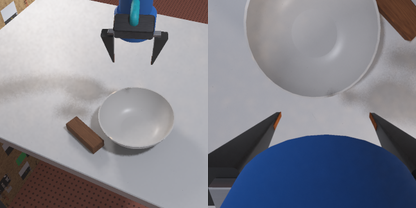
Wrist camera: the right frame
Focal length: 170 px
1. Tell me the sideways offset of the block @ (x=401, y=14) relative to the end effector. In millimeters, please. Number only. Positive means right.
109
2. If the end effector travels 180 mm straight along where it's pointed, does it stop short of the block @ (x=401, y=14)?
Nope.
